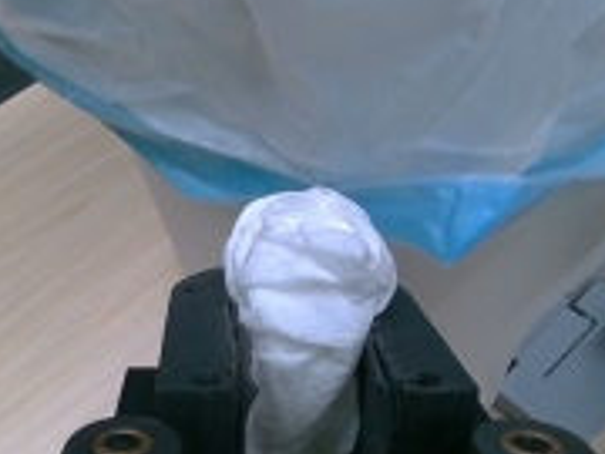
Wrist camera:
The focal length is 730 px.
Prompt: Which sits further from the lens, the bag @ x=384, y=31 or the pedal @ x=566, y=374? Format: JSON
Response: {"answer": "pedal"}

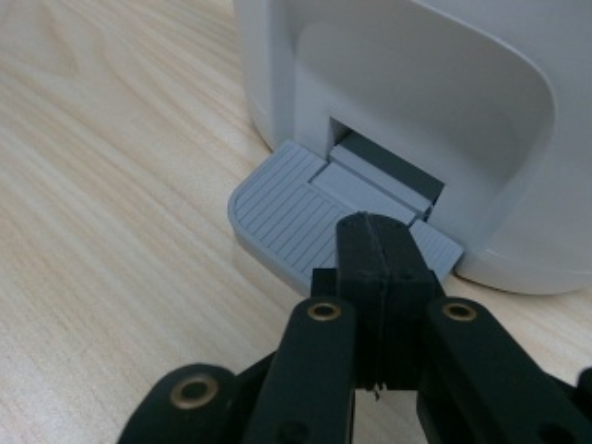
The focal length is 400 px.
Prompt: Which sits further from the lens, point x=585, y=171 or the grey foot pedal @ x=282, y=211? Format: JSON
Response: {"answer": "grey foot pedal @ x=282, y=211"}

